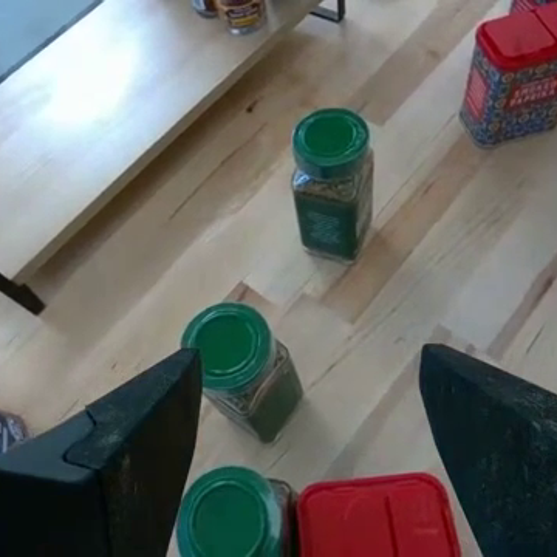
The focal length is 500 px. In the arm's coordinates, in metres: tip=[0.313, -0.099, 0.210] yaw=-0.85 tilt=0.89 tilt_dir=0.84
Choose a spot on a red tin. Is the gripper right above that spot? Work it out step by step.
Red tin: at (379, 517)
Where the gripper would land: (326, 479)
Gap right in the picture ≈ 0.022 m
Gap up in the picture ≈ -0.016 m
Picture right, in the arm's axes = (cos(yaw), sin(yaw)) = (cos(-0.85), sin(-0.85)) = (0.660, -0.751)
Picture up, in the arm's axes = (-sin(yaw), cos(yaw)) = (0.751, 0.660)
Move = gap right × picture right + gap up × picture up = 0.022 × (0.660, -0.751) + (-0.016) × (0.751, 0.660) = (0.003, -0.027) m
New position = tip + move = (0.313, -0.099) + (0.003, -0.027) = (0.316, -0.126) m
Length of the move = √(0.003² + (-0.027)²) = 0.027 m
Lined up (within 0.02 m)? 0.027 ≥ 0.02, so no
